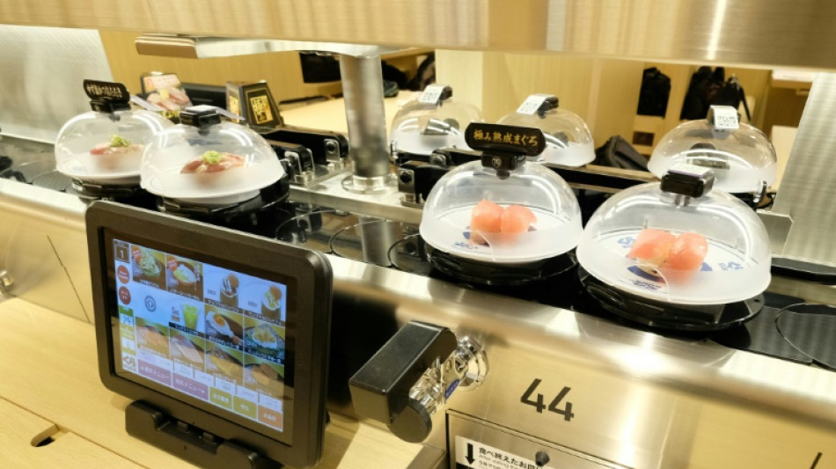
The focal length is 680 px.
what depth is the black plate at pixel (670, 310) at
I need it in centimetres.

About 57.8 centimetres

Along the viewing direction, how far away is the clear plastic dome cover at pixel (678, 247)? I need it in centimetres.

About 57.0 centimetres

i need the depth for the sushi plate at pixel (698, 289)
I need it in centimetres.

About 56.2 centimetres

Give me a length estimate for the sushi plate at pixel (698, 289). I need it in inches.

About 6.4 inches

